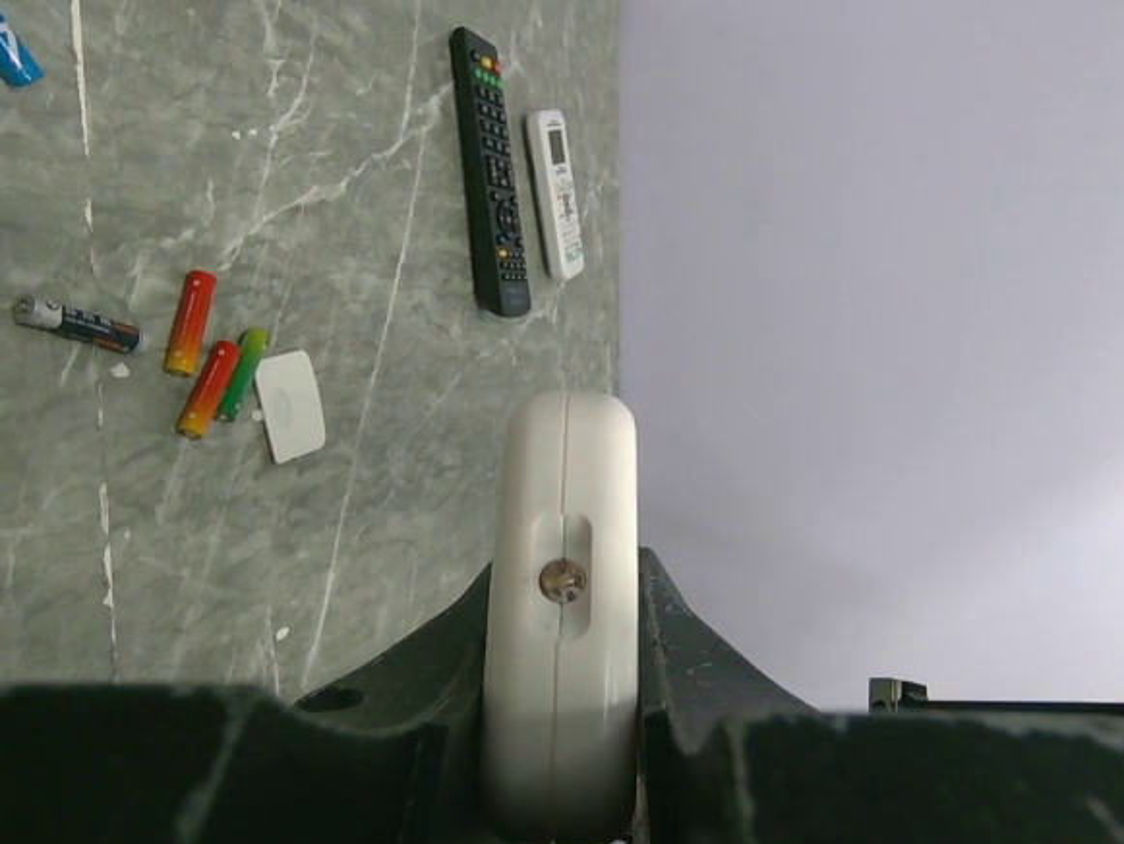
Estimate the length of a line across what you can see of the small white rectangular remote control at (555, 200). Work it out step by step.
Real size ≈ 12.9 cm
Opposite edges: (542, 112), (568, 278)
Apparent size = √((568 − 542)² + (278 − 112)²) = 168 px
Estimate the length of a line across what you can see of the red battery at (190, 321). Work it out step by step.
Real size ≈ 4.4 cm
Opposite edges: (178, 374), (202, 271)
Apparent size = √((202 − 178)² + (374 − 271)²) = 106 px
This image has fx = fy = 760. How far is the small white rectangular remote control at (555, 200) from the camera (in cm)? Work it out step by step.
Distance = focal length × real size ÷ apparent size = 760 × 12.9 ÷ 168 = 58.4 cm
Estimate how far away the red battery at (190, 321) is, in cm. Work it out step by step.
Distance = focal length × real size ÷ apparent size = 760 × 4.4 ÷ 106 = 31.5 cm
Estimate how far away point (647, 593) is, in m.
0.113
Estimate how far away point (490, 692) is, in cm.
8.2
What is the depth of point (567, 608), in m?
0.080
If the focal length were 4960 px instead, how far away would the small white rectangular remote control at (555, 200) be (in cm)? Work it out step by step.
Distance = focal length × real size ÷ apparent size = 4960 × 12.9 ÷ 168 = 380.9 cm
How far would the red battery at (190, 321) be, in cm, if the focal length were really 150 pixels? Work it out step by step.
Distance = focal length × real size ÷ apparent size = 150 × 4.4 ÷ 106 = 6.2 cm
